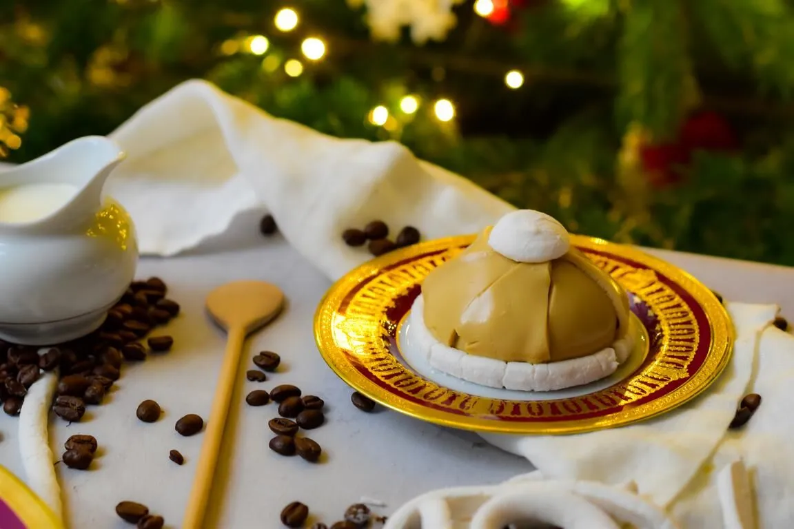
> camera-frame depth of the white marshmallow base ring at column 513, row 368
roughly 0.490 metres
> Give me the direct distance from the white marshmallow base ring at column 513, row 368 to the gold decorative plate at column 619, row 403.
roughly 0.042 metres
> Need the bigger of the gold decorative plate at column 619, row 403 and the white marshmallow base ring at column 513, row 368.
the gold decorative plate
